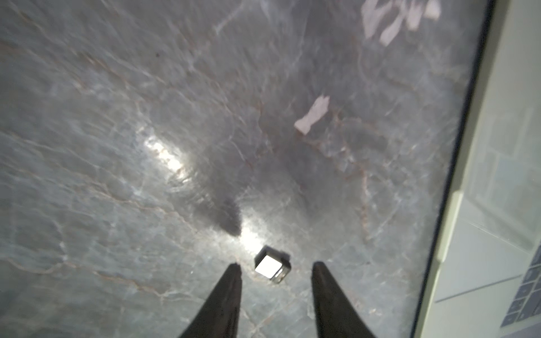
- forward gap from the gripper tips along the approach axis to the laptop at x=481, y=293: 1.5 inches.
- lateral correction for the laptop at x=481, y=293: 7.1 inches right.
